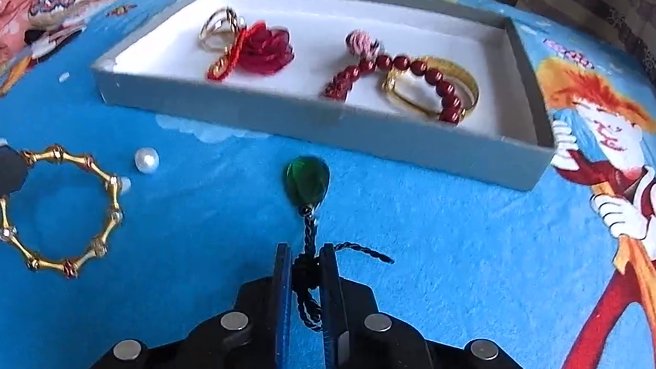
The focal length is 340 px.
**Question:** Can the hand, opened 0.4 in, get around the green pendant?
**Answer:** No

